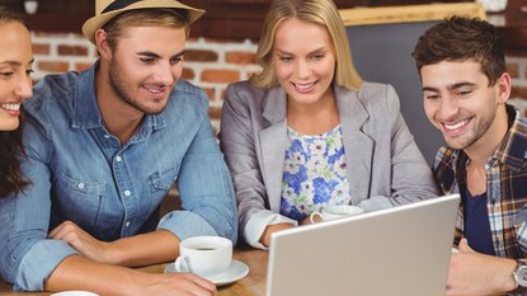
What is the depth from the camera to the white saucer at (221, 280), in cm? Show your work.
Edge pixels: (164, 271), (249, 268)
Real size across the line of sight ≈ 16.2 cm
Size in the image = sqrt((249 - 164)^2 + (271 - 268)^2) = 85 px
Focal length ≈ 1050 px
Distance from the camera = focal length * real size / size in the image = 1050 * 16.2 / 85 = 200.1 cm
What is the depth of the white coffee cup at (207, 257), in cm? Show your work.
Edge pixels: (175, 260), (232, 260)
Real size across the line of sight ≈ 10.6 cm
Size in the image = 232 - 175 = 57 px
Distance from the camera = focal length * real size / size in the image = 1050 * 10.6 / 57 = 195.3 cm
